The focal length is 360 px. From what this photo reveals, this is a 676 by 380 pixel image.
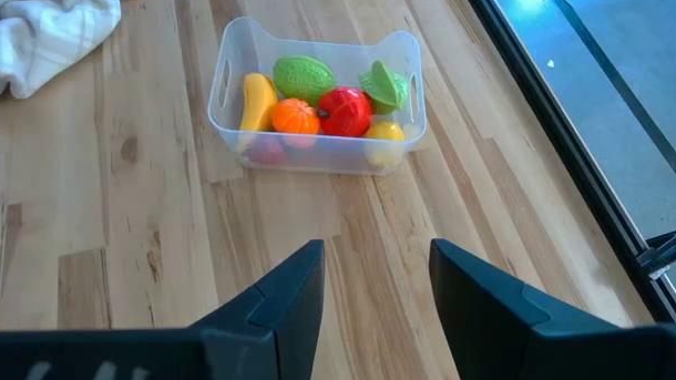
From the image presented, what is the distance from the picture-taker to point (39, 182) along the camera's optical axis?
36.0 cm

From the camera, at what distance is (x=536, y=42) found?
1.699 metres

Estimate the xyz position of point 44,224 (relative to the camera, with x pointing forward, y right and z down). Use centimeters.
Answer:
(34.3, -27.8, 3.3)

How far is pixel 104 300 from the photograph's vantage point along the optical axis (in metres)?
0.318

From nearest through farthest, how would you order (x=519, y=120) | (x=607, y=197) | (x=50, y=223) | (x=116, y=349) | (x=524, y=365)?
1. (x=116, y=349)
2. (x=524, y=365)
3. (x=50, y=223)
4. (x=607, y=197)
5. (x=519, y=120)

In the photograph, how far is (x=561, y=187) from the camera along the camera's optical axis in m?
0.411

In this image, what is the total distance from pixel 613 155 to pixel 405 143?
1.595 m

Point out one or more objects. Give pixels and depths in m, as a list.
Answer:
- orange ball (295, 117): 0.370 m
- tub (314, 98): 0.393 m
- yellow banana (256, 103): 0.381 m

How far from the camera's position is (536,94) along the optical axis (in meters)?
0.454

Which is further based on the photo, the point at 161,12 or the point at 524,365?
the point at 161,12

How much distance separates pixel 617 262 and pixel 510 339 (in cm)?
41.9

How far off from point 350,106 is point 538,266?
0.256 metres

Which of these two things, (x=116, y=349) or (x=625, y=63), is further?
(x=625, y=63)

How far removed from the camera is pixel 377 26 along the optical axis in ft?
1.649

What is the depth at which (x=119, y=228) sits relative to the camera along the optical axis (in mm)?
347

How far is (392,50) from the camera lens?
413 mm

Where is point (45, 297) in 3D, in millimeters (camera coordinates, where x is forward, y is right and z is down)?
(315, -255, 94)

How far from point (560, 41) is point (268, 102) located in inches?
74.54
